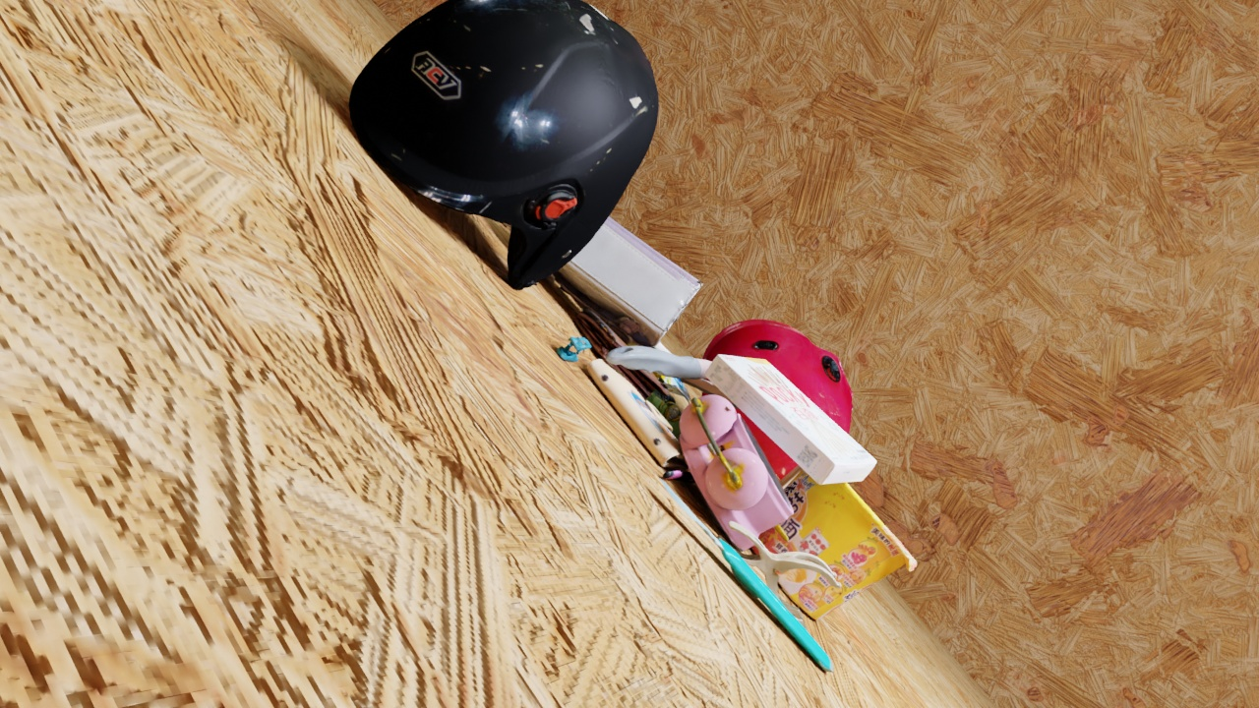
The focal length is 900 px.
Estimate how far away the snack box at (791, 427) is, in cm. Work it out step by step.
Endpoints: (720, 354), (856, 481)
Physical size ≈ 17.2 cm
Size in the image = √((856 - 720)² + (481 - 354)²) = 186 px
Distance = focal length × physical size / size in the image = 900 × 17.2 / 186 = 83.2 cm
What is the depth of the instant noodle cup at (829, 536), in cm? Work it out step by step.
Endpoints: (794, 472), (887, 576)
Physical size ≈ 13.3 cm
Size in the image = √((887 - 794)² + (576 - 472)²) = 140 px
Distance = focal length × physical size / size in the image = 900 × 13.3 / 140 = 85.5 cm
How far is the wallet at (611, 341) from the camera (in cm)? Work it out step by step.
Endpoints: (579, 311), (662, 393)
Physical size ≈ 13.1 cm
Size in the image = √((662 - 579)² + (393 - 311)²) = 117 px
Distance = focal length × physical size / size in the image = 900 × 13.1 / 117 = 100.8 cm
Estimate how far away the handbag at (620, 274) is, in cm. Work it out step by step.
Endpoints: (588, 242), (677, 319)
Physical size ≈ 13.7 cm
Size in the image = √((677 - 588)² + (319 - 242)²) = 118 px
Distance = focal length × physical size / size in the image = 900 × 13.7 / 118 = 104.5 cm
